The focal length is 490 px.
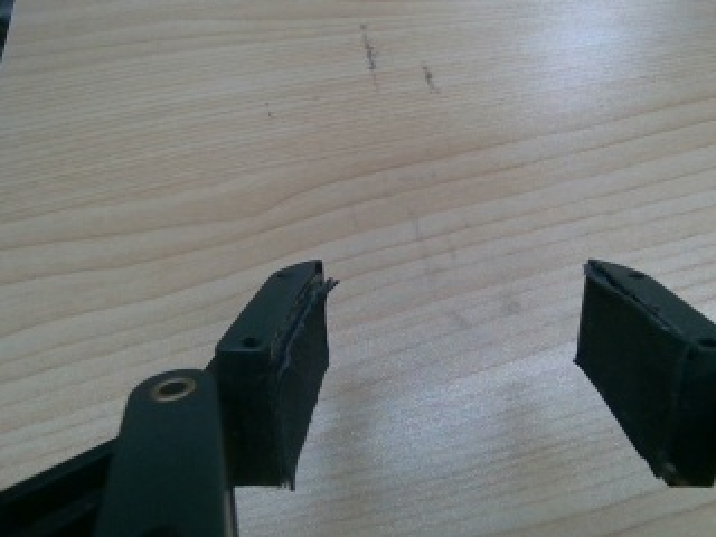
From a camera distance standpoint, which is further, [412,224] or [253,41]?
[253,41]

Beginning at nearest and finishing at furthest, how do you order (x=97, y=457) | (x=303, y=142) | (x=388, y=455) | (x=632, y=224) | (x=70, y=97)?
(x=97, y=457) → (x=388, y=455) → (x=632, y=224) → (x=303, y=142) → (x=70, y=97)

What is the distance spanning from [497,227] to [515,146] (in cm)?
3.5

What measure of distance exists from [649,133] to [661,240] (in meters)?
0.05

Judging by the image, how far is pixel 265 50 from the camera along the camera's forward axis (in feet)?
0.67

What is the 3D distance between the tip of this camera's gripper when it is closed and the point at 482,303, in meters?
0.03

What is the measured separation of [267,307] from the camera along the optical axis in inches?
3.22

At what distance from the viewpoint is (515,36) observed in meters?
0.20

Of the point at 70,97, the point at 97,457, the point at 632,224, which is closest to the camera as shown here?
the point at 97,457

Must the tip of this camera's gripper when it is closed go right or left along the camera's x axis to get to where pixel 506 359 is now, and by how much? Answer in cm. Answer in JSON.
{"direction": "right", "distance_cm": 2.1}

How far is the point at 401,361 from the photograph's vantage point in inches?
5.30

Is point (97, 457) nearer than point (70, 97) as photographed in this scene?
Yes

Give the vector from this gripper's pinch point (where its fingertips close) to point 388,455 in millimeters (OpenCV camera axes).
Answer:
(-13, 41, 12)

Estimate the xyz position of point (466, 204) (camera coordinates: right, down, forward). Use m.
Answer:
(0.036, -0.021, 0.158)

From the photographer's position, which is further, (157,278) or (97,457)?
(157,278)

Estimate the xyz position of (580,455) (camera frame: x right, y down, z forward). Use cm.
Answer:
(5.7, 4.7, 11.8)

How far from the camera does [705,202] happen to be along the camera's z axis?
15.0 centimetres

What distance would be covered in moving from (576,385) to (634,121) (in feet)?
0.34

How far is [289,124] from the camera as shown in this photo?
18.2cm

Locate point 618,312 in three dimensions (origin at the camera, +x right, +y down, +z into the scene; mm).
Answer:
(47, 8, 83)

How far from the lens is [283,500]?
12.1 cm

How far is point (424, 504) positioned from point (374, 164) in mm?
108

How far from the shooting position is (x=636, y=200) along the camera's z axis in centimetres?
15.3

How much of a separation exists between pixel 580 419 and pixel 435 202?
7.9 cm

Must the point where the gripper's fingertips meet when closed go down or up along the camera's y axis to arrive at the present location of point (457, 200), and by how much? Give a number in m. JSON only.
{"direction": "up", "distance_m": 0.029}

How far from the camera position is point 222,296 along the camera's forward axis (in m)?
0.15

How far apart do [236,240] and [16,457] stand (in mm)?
80
